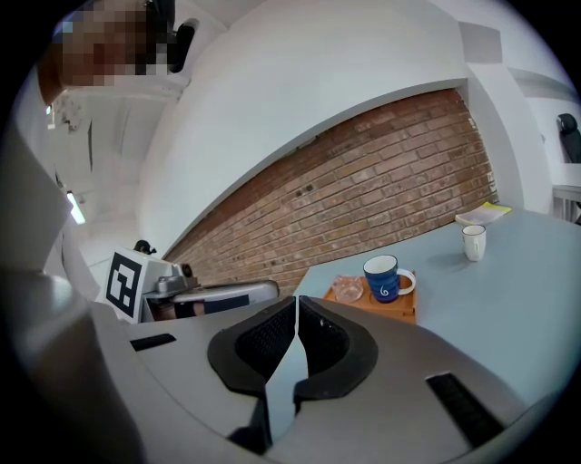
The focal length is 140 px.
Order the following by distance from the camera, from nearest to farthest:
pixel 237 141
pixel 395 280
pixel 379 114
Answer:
pixel 395 280 → pixel 379 114 → pixel 237 141

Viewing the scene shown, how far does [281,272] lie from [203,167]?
956 millimetres

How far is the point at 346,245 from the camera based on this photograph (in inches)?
28.79

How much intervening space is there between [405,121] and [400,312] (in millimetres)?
803

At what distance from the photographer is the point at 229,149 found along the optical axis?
706 mm

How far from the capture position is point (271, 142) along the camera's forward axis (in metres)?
0.60

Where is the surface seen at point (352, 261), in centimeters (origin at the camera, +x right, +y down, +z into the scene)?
(29.4, 15.8, 67.5)

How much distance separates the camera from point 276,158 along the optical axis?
687mm

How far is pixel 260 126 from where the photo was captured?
60.0 cm

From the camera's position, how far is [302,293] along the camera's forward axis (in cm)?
59.2

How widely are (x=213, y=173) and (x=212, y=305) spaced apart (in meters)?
0.96

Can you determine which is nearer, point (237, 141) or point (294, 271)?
point (237, 141)

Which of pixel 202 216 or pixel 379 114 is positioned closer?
pixel 379 114

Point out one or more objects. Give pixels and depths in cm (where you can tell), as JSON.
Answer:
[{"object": "clear glass cup", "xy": [347, 288]}, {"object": "orange tray", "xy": [399, 306], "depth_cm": 22.5}, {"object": "blue mug", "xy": [382, 277], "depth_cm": 23.7}, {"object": "small white cup", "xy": [473, 242]}]

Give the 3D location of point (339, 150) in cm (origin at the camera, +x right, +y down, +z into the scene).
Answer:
(22.1, -40.8, 61.8)

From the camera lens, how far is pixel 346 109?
44.0cm

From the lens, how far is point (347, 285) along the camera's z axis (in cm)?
37.5

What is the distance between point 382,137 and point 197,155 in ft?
3.97
